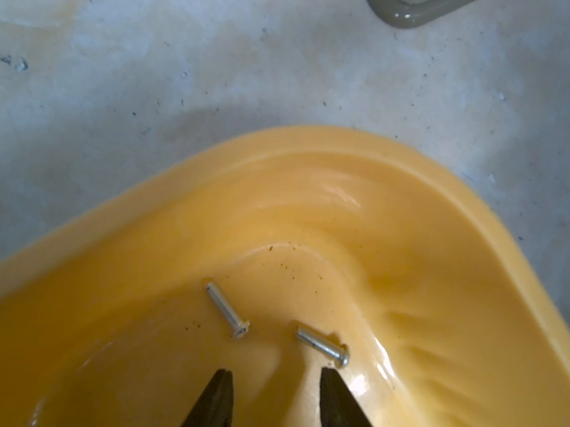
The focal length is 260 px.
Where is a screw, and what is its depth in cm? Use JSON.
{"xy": [239, 325], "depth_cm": 10.3}
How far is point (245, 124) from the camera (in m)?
0.12
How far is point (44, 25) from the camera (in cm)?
11.4
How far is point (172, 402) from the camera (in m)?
0.10
